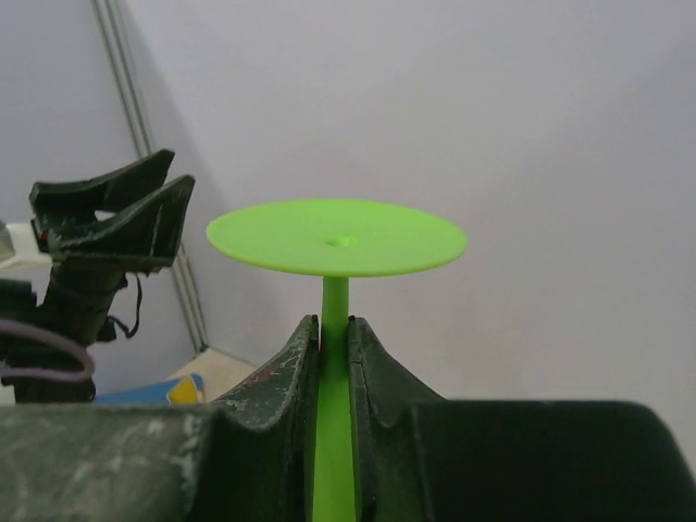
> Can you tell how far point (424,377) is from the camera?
~747 mm
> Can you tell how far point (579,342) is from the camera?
~567 mm
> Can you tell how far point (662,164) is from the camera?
~441 mm
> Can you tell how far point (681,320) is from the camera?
~489 mm
